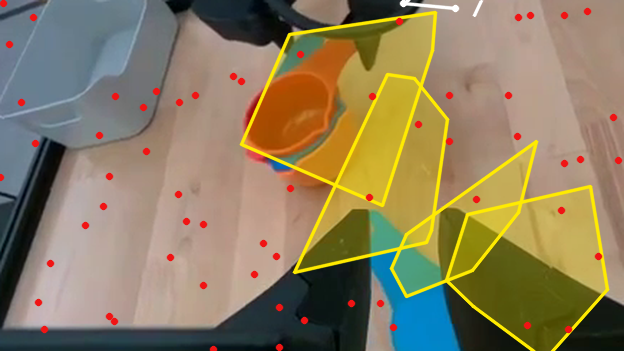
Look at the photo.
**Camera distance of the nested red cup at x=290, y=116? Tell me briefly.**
About 37.5cm.

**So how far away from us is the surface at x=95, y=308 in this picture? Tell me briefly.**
Roughly 44.0cm.

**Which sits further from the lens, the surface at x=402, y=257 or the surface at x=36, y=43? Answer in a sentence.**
The surface at x=36, y=43 sits farther back.

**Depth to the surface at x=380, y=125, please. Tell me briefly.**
38.6cm or so.

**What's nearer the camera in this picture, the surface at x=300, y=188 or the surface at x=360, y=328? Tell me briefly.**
the surface at x=360, y=328

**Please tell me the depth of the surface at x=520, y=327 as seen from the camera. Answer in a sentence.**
It's roughly 6.1cm from the lens.

